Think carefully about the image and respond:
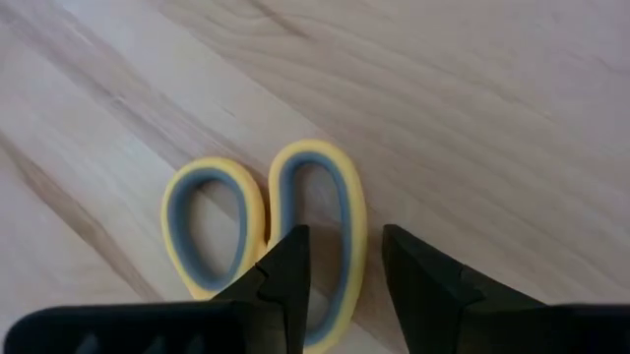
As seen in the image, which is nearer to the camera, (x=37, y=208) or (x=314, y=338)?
(x=314, y=338)

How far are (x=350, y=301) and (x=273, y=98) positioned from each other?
0.07 metres

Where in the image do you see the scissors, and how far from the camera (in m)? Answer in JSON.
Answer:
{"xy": [277, 208], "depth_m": 0.103}

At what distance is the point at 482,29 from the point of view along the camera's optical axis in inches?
4.00

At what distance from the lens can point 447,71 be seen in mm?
103

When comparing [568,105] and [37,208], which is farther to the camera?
[37,208]

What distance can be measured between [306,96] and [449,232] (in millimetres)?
65

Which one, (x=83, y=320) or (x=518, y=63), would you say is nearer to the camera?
(x=83, y=320)

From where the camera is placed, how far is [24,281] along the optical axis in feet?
0.41

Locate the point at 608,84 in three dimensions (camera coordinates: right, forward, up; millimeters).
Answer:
(87, 94, 29)

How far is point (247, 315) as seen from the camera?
0.04 m

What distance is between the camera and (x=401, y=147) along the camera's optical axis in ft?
0.34

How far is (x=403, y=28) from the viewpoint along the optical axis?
10.6 centimetres

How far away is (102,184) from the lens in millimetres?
122

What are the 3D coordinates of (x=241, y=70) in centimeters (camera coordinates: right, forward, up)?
(-2.7, 11.5, 4.0)

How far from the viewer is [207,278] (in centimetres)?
10.7

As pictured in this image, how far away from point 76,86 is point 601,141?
0.612ft
